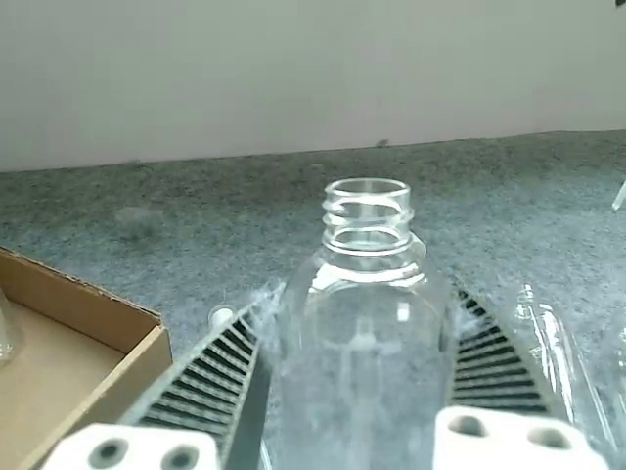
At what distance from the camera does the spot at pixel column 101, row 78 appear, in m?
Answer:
0.39 metres.
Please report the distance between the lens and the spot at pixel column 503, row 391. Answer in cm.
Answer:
9 centimetres.
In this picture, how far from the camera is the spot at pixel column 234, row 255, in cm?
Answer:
33 centimetres.
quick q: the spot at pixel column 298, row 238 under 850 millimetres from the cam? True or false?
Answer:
True.
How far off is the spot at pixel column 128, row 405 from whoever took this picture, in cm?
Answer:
21 centimetres.
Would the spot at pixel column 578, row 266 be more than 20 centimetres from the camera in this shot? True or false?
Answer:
True.
